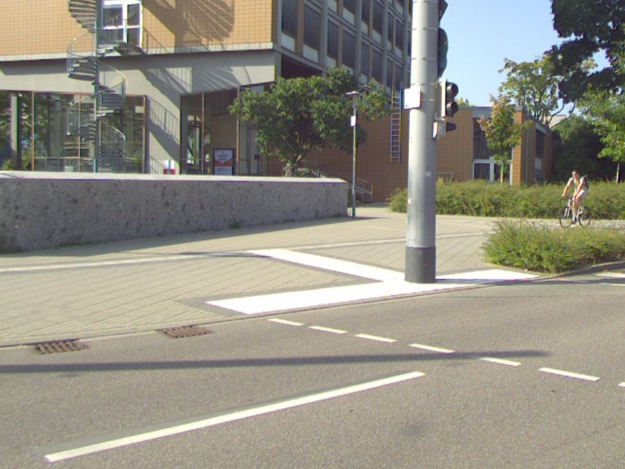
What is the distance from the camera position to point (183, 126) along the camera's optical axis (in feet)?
123

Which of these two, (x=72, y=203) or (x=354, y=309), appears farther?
(x=72, y=203)

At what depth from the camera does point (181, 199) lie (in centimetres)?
1721

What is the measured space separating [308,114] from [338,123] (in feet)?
7.99

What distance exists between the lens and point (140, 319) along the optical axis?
8194mm

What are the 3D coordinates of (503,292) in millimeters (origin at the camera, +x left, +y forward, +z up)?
(-2805, 10208, -818)

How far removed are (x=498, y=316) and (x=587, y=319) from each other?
1.02 meters

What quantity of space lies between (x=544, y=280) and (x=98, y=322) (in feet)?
23.6

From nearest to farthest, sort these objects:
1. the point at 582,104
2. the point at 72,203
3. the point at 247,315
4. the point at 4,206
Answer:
1. the point at 247,315
2. the point at 4,206
3. the point at 72,203
4. the point at 582,104

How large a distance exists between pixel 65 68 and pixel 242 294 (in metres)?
33.7

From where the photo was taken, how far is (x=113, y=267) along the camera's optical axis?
11.6 meters

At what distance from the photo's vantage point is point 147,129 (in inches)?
1483

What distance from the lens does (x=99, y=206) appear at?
14.9 meters

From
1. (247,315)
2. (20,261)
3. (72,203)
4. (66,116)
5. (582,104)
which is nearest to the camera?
(247,315)

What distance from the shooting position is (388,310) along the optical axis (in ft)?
28.9

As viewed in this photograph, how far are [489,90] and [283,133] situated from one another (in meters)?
9.53

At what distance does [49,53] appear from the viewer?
39269mm

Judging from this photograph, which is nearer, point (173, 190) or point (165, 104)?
point (173, 190)

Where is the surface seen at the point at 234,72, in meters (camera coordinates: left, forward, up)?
(3.98, 35.68, 7.98)

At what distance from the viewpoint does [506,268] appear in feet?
41.2

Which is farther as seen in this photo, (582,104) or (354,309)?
(582,104)

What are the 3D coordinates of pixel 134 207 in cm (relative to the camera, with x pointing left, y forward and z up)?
(394, 1583, 59)

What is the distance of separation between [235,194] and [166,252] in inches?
234
